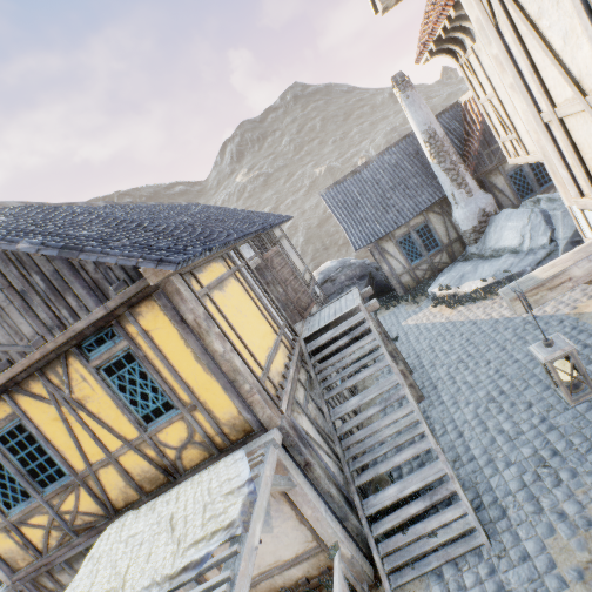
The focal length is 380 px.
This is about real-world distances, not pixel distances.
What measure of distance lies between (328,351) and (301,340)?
2.76 feet

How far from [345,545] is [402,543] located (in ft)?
3.00

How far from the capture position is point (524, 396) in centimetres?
750

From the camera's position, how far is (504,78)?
3.62 m

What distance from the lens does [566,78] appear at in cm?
269

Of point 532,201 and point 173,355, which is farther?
point 532,201

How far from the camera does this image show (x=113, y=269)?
5.52m

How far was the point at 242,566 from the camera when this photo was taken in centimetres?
401

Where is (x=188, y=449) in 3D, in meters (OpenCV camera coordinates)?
(-1.71, 2.47, 6.46)

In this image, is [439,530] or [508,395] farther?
[508,395]

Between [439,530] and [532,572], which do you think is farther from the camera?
[439,530]

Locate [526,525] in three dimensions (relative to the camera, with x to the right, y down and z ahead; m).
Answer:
(3.41, 3.36, 5.45)

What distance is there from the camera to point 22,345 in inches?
234

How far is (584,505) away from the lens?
5151mm

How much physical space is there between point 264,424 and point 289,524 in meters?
1.92

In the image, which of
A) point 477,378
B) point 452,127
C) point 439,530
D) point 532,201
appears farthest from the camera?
point 452,127

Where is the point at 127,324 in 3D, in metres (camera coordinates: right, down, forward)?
(-2.53, 0.41, 6.00)

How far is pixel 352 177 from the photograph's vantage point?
689 inches

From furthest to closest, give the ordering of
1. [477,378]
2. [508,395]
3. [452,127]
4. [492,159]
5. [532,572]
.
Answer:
[452,127] > [492,159] > [477,378] > [508,395] > [532,572]

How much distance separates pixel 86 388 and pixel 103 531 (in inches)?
105

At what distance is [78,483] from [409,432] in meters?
5.74

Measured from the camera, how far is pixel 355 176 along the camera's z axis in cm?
1746

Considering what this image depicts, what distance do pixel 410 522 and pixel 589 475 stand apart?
2945 millimetres
